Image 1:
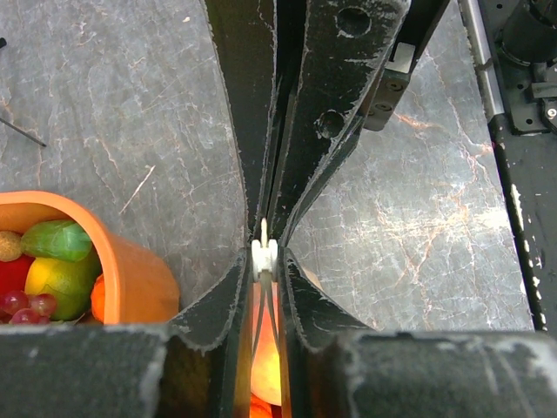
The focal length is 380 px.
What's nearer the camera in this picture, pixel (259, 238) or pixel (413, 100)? Pixel (259, 238).
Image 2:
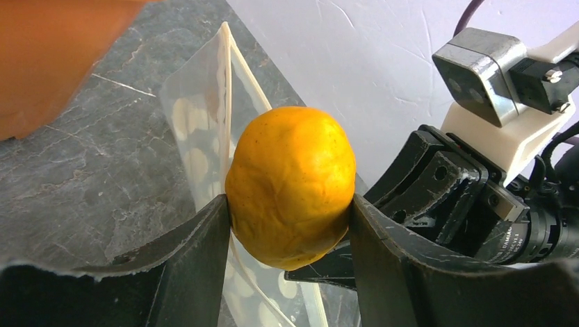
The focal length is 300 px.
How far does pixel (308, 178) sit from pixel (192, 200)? ~21.6cm.
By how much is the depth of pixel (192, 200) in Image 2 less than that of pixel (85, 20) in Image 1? 20.5cm.
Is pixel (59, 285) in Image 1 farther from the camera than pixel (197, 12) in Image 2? No.
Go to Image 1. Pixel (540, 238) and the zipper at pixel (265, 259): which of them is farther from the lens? Pixel (540, 238).
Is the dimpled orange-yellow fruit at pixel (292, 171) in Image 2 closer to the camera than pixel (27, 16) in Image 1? Yes.
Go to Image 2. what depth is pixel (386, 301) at ~8.3cm.
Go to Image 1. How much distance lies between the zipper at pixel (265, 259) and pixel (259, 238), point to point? ~1.0cm.
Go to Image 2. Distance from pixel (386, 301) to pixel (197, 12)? ~53.9cm.
